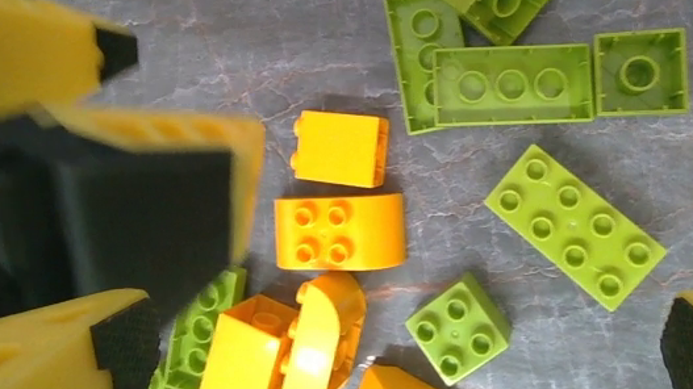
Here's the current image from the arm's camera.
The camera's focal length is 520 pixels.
Does the lime green brick near (459, 329) measure more than 2 cm in width? -> Yes.
Is the green eight-stud brick near (602, 250) less broad than 6.2 cm? -> Yes.
Which way must the green eight-stud brick near (602, 250) move to reach the lime green brick near (459, 329), left or right? -> Left.
In the picture, does the path from the lime green brick near (459, 329) to the green eight-stud brick near (602, 250) go down or up? -> Up.
